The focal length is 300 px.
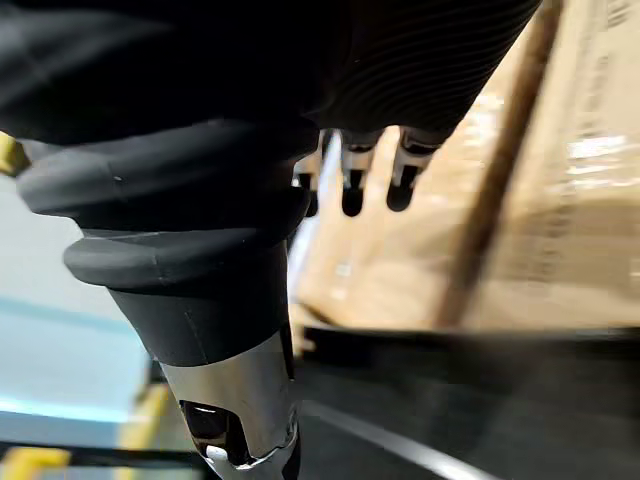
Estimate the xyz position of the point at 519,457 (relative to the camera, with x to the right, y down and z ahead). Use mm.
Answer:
(106, 105, 152)

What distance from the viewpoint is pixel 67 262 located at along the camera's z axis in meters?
0.06

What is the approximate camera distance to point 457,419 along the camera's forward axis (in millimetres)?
180

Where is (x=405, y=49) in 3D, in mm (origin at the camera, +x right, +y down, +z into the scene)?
(23, -50, 74)

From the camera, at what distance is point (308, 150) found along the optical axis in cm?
7.3

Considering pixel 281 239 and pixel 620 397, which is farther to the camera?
pixel 620 397

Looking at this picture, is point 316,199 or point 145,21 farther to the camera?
point 316,199

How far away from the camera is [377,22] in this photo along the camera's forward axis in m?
0.07

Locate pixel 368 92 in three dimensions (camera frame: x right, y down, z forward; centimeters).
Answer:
(1.7, -4.7, 8.8)

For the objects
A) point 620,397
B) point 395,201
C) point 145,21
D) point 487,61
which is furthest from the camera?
point 395,201

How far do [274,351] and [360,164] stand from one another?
4.85 inches

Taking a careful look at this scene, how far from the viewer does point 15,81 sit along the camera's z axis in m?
0.04

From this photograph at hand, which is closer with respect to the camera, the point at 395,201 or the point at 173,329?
the point at 173,329

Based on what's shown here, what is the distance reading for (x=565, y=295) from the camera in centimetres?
16.7

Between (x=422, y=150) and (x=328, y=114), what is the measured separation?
75 mm

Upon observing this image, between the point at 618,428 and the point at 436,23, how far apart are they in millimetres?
180

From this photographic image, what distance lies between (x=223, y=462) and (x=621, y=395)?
17.2 cm

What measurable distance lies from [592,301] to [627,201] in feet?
0.18

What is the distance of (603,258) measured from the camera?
0.516ft

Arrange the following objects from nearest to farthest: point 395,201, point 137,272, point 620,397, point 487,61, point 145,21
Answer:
point 145,21 → point 137,272 → point 487,61 → point 620,397 → point 395,201

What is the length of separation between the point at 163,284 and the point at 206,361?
2.6 centimetres

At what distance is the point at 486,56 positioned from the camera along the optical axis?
0.272 ft

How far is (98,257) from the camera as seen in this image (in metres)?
0.06
